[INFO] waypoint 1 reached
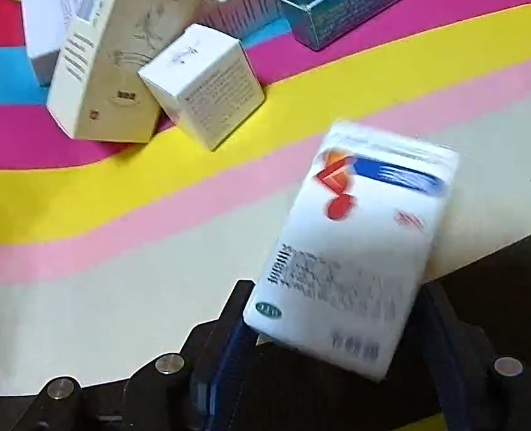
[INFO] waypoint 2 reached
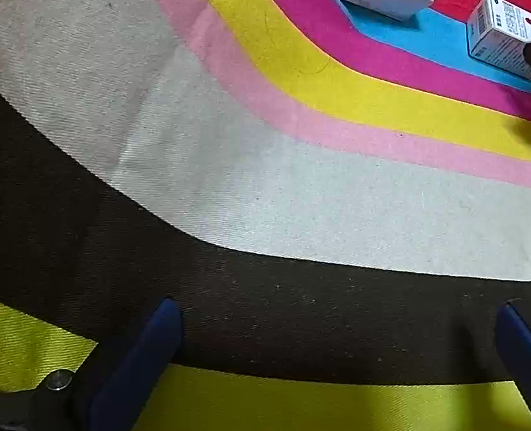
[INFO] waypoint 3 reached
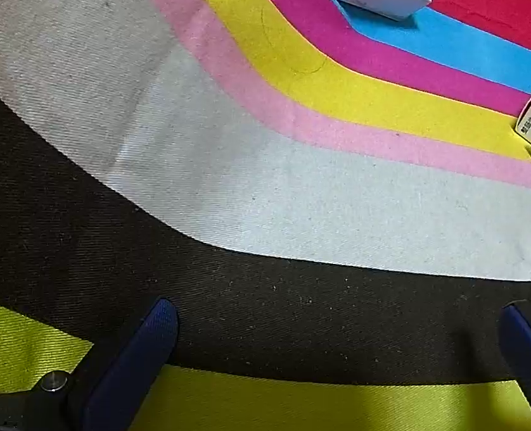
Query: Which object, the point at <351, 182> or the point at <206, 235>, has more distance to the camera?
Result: point at <351, 182>
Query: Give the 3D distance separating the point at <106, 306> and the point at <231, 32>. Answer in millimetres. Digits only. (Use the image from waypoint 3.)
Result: 117
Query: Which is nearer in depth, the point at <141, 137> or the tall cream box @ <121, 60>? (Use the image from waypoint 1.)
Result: tall cream box @ <121, 60>
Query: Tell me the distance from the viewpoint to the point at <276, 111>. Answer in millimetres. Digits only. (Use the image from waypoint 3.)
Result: 174
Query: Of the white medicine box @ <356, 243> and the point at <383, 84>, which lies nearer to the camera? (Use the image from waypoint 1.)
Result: white medicine box @ <356, 243>
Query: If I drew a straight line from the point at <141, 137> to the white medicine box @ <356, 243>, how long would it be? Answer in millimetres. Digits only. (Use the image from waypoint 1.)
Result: 155
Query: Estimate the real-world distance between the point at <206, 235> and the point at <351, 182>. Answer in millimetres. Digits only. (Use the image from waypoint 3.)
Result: 67
